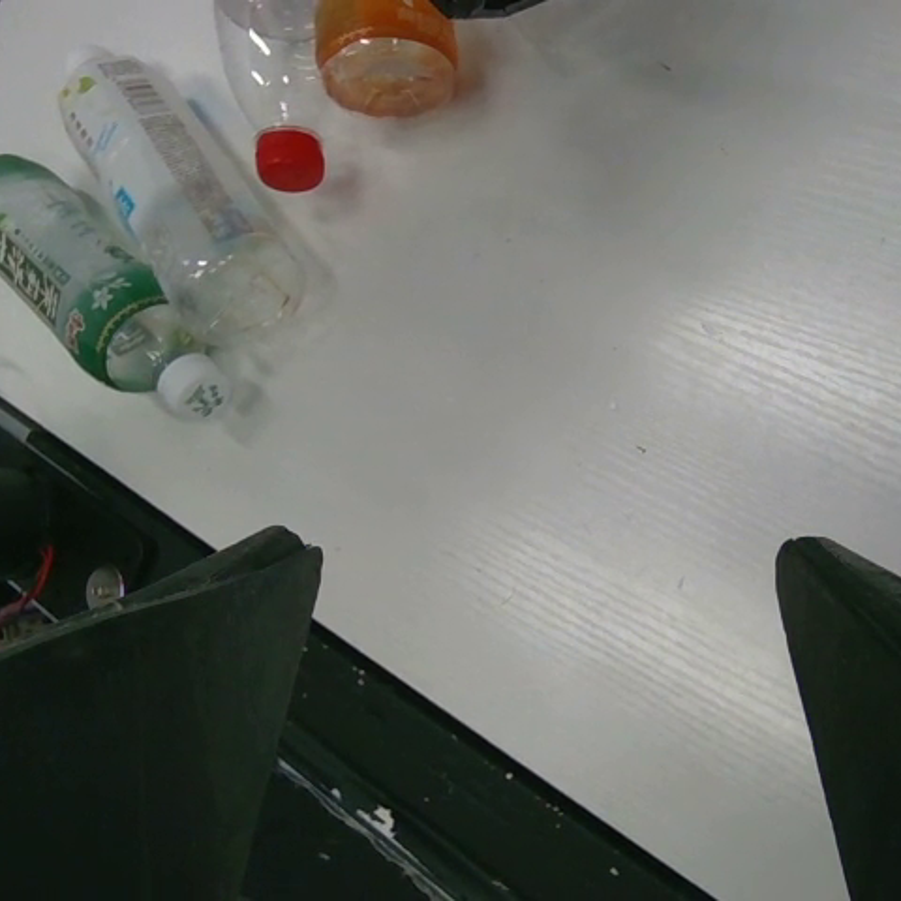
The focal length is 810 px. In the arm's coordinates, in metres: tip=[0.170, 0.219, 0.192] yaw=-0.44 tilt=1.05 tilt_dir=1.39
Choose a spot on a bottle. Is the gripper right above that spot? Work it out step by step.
Bottle: at (34, 229)
Spot straight below the gripper: (743, 548)
Gap right in the image: about -0.360 m
Gap up in the image: about 0.163 m
Image right, in the arm's axes = (cos(yaw), sin(yaw)) = (cos(-0.44), sin(-0.44)) = (0.905, -0.426)
Image up, in the arm's axes = (-sin(yaw), cos(yaw)) = (0.426, 0.905)
Move = gap right * image right + gap up * image up = -0.360 * (0.905, -0.426) + 0.163 * (0.426, 0.905) = (-0.256, 0.301) m
Goal = tip + move = (0.170, 0.219) + (-0.256, 0.301) = (-0.086, 0.520) m
Distance to move = sqrt((-0.256)^2 + 0.301^2) = 0.395 m
Lined up (within 0.02 m)? 0.395 >= 0.02, so no
